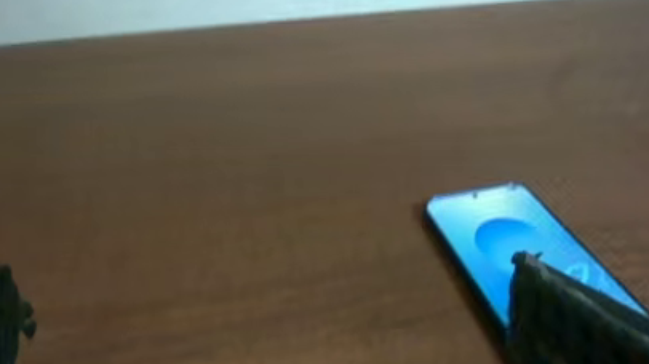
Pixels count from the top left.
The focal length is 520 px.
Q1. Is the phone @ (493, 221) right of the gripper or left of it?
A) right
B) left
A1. A

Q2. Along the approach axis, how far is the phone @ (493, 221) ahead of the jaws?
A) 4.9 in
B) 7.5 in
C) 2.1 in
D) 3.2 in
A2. B

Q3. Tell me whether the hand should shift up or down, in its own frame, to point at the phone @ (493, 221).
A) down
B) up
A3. A

